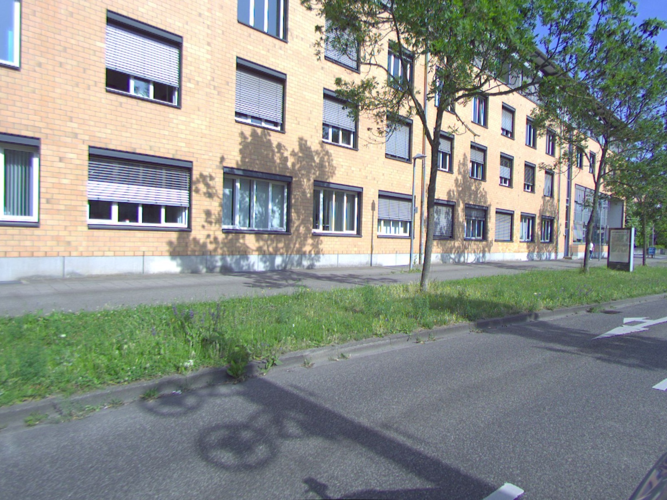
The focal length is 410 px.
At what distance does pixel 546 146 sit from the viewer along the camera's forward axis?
30.8 metres

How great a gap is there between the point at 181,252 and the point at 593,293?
11.7 meters

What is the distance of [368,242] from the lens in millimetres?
18112

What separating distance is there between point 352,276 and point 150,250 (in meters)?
6.01

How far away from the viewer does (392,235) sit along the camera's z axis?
1906 centimetres

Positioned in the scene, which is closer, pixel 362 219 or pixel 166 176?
pixel 166 176

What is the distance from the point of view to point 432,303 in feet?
28.2

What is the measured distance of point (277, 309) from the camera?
7353 mm

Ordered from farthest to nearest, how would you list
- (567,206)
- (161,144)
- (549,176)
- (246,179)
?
(567,206), (549,176), (246,179), (161,144)

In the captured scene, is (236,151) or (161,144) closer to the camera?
(161,144)

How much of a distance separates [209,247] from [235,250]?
2.99 feet

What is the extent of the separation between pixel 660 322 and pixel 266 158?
11.8m

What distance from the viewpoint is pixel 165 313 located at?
253 inches

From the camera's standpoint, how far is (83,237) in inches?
430

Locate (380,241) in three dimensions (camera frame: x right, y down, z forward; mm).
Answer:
(2126, -364, 18631)

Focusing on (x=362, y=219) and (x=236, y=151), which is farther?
(x=362, y=219)

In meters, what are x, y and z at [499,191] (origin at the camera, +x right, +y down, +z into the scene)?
(10.58, -3.63, 26.04)

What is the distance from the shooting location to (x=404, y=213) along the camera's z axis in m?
20.0

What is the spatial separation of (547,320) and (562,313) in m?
1.11

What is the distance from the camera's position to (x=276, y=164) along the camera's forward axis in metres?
14.7

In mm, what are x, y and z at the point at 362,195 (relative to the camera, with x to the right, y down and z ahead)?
(1249, -2280, 17832)

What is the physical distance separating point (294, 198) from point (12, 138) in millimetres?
8184

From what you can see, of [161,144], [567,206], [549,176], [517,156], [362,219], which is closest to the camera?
[161,144]
